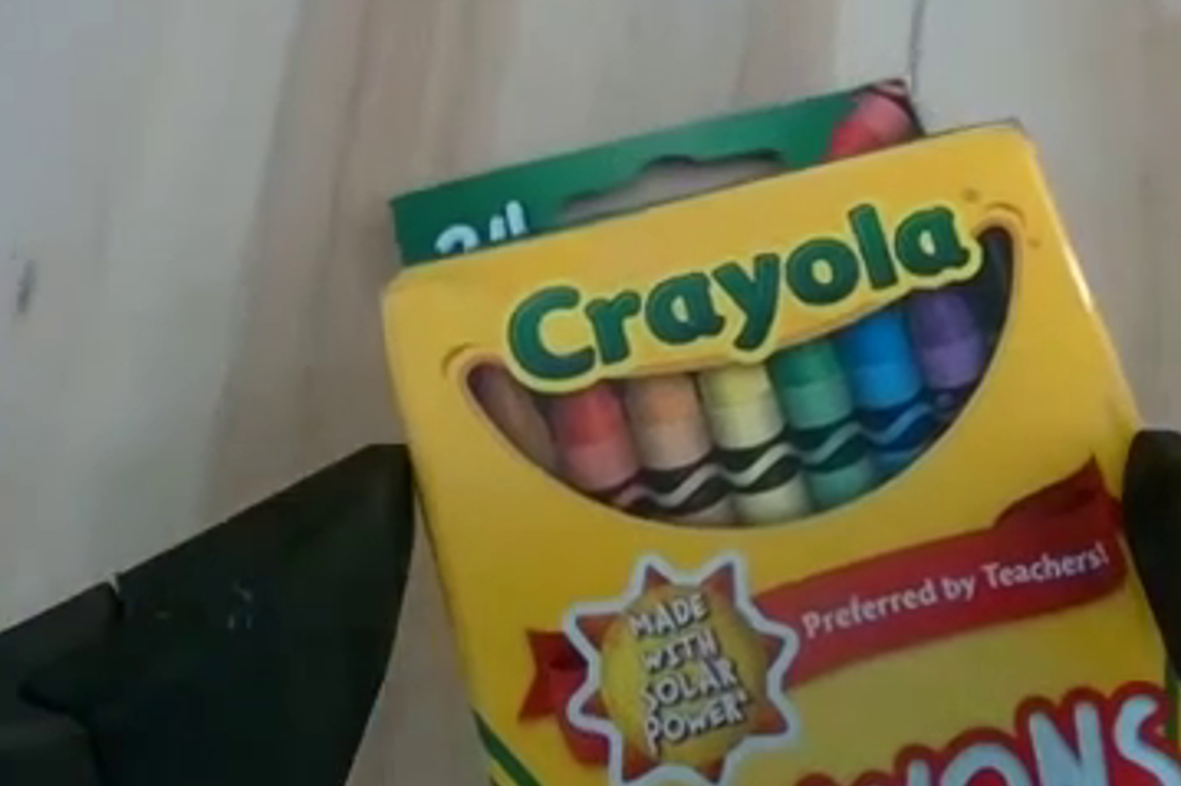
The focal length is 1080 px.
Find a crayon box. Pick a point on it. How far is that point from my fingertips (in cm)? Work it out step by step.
Where the fingertips would meet: pixel (800, 503), depth ≈ 10.9 cm
Crayon box: pixel (781, 554), depth ≈ 10.4 cm
Ahead = object depth − fingertip depth = 10.4 − 10.9 = -0.5 cm
Right of the fingertips ≈ -0.2 cm
Down from the fingertips ≈ 0.4 cm
Total distance = √(ahead² + right² + down²) = √((-0.5)² + (-0.2)² + 0.4²) = 0.7 cm
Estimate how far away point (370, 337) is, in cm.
13.0
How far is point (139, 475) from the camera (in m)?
0.125
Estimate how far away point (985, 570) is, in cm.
10.4
